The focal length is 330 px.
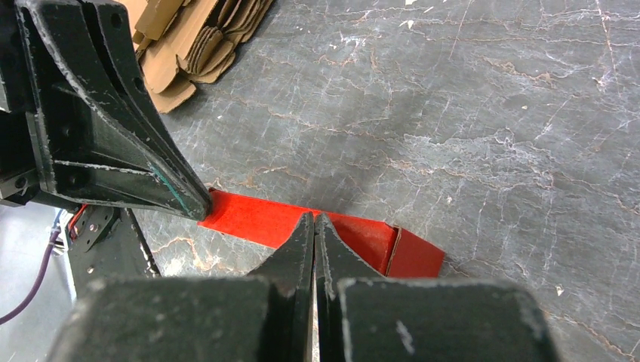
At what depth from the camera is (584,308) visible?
0.518 ft

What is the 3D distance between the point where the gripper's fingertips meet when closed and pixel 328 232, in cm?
3.5

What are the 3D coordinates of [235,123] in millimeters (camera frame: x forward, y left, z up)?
(352, 90, 63)

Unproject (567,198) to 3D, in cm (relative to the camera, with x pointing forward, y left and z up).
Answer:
(17.6, -13.5, -0.9)

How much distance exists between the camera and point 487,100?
0.711ft

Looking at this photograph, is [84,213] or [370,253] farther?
[84,213]

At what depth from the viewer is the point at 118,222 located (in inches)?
16.03

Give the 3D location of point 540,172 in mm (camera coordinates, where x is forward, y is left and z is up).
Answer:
(187, -128, 6)

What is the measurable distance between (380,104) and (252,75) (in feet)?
0.56

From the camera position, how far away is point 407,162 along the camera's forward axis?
232 mm

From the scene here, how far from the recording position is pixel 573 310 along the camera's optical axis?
15.9 cm

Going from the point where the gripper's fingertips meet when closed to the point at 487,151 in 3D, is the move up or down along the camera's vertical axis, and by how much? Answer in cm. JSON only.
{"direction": "up", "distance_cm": 3.6}

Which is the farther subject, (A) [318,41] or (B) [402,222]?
(A) [318,41]

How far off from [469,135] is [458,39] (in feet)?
0.27

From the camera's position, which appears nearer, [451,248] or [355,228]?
[355,228]

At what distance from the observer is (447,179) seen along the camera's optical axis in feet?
0.70

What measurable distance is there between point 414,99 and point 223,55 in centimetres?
24.7

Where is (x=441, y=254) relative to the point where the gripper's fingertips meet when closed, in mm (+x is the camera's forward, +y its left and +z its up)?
(44, -75, -26)

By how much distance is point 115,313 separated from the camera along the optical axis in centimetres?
3.2

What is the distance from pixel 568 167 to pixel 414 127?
0.10 meters

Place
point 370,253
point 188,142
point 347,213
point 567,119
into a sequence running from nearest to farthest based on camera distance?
1. point 370,253
2. point 567,119
3. point 347,213
4. point 188,142

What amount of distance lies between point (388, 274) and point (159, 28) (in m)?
0.46

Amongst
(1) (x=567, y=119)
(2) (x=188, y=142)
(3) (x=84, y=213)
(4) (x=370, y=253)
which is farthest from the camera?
(3) (x=84, y=213)

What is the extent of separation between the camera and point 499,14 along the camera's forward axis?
0.764 ft

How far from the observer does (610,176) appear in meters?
0.17

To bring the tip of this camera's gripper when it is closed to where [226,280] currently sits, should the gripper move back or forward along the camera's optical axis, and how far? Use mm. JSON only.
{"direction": "back", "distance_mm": 115}

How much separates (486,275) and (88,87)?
226mm
